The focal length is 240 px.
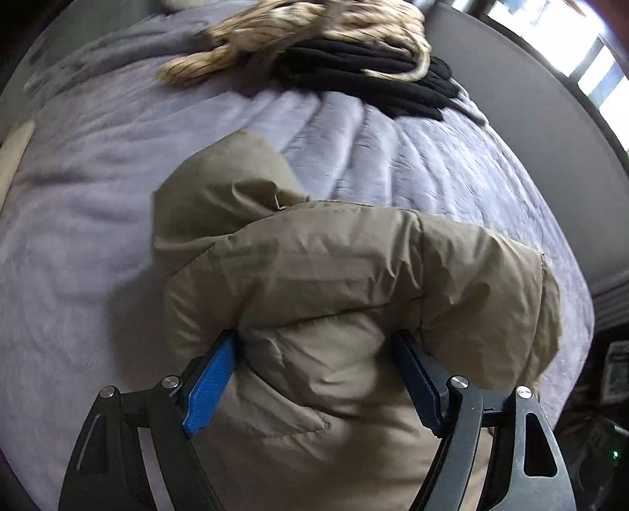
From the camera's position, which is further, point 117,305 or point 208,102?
point 208,102

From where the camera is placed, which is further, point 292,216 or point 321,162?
point 321,162

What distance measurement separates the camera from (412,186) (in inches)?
8.24

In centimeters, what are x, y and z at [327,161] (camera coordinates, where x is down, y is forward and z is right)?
(-9.8, 21.1, 0.9)

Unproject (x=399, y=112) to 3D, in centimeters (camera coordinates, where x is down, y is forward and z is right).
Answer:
(-24.9, 31.8, 13.4)

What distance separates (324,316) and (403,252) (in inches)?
1.77

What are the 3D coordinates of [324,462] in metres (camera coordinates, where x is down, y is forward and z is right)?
(0.090, 0.082, 0.003)

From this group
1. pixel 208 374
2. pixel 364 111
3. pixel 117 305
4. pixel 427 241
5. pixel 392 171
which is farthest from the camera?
pixel 364 111

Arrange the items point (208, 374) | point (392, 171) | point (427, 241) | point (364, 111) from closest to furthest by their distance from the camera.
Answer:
point (208, 374) < point (427, 241) < point (392, 171) < point (364, 111)

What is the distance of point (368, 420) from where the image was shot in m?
0.09

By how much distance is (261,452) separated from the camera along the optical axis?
0.283ft

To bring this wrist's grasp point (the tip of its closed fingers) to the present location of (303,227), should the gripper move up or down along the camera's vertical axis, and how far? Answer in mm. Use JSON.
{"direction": "up", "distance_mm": 51}

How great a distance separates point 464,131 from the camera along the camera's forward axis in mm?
353

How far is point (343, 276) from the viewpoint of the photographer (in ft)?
0.32

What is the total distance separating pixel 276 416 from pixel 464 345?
9.7cm

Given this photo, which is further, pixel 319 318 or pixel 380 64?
pixel 380 64

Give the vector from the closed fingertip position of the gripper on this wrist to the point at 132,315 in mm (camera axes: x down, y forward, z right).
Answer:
(7, 21, -153)

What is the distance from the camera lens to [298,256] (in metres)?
0.10

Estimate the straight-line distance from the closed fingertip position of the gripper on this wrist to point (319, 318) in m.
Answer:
0.03

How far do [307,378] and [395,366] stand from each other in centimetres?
4.3

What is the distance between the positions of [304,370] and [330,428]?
0.03 m

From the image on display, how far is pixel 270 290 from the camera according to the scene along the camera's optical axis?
9.7 cm

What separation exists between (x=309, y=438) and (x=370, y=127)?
1.074ft

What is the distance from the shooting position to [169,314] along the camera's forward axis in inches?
4.22

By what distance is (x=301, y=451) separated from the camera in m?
0.08

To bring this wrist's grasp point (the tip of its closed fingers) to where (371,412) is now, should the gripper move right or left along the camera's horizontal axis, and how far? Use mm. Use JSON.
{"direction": "right", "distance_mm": 25}

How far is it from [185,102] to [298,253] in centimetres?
37.3
